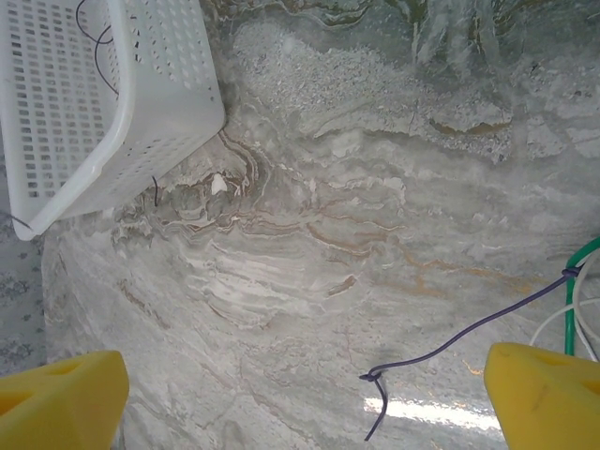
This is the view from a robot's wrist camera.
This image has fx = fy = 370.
Query: Which side edge of the image, left or right, would the white basket seen at x=100, y=150 reach if pushed sideways along the longest route out?
Result: right
Query: Should the operator aim the camera further right or left to frame the white basket seen at x=100, y=150 in the middle?
Result: left
